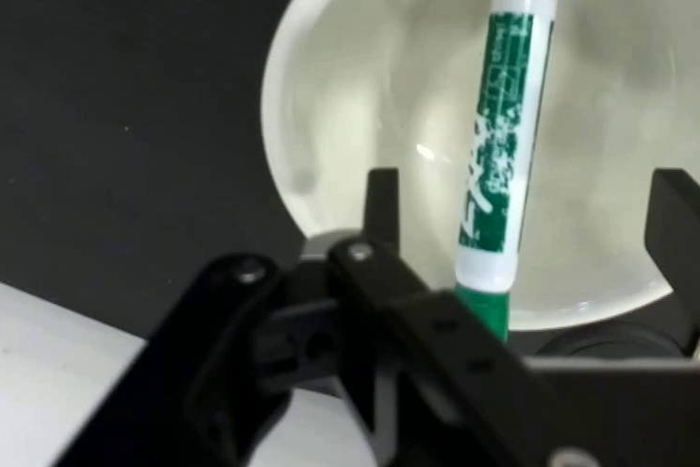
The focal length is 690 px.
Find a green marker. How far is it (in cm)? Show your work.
Pixel: (501, 138)
Opposite edges: (473, 137), (533, 146)
Apparent span = √((533 − 473)² + (146 − 137)²) = 61 px
True span ≈ 1.7 cm
Distance from the camera = focal length × true span / apparent span = 690 × 1.7 / 61 = 19.2 cm
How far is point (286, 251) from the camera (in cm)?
27.3
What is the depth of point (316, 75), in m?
0.182
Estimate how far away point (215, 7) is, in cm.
21.9
